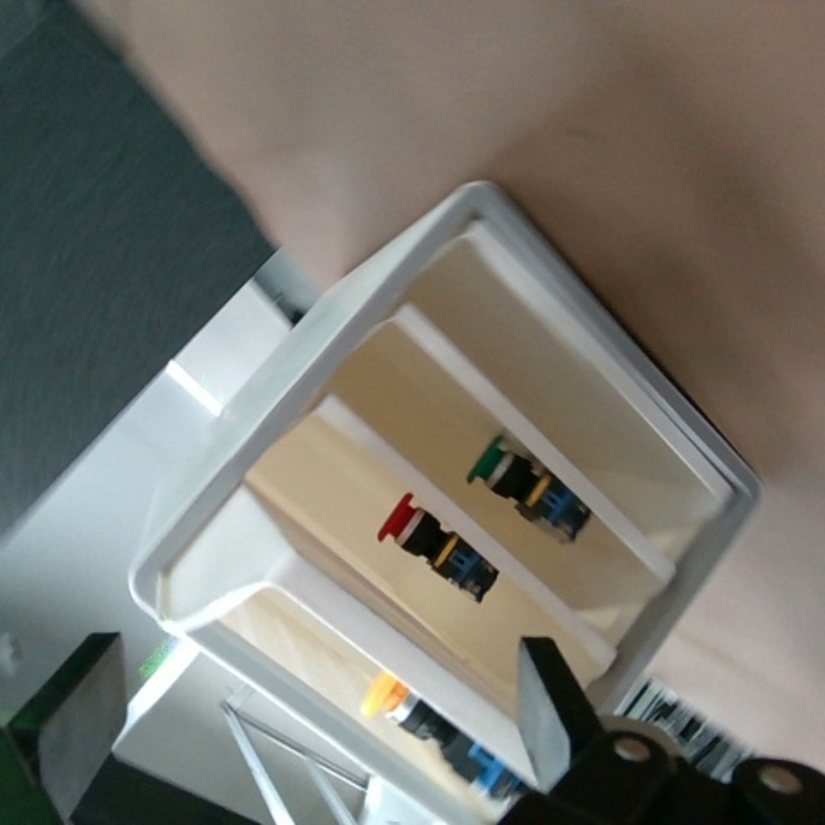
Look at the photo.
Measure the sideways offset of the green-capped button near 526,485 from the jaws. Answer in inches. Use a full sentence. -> Centering the tool tip on the green-capped button near 526,485 calls for a sideways translation of 4.5 in right.
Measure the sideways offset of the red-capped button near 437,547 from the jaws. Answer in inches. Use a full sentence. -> Centering the tool tip on the red-capped button near 437,547 calls for a sideways translation of 2.2 in right.
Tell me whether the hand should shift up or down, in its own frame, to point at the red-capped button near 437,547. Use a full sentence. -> To aim directly at the red-capped button near 437,547, the end effector must shift, in its own frame, down.
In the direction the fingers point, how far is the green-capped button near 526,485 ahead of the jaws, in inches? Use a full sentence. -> The green-capped button near 526,485 lies ahead of the gripper tips, along the gripper axis, by 10.2 in.
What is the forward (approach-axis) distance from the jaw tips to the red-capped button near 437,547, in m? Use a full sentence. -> The forward offset of the red-capped button near 437,547 from the gripper's fingertips along the approach axis is 0.253 m.
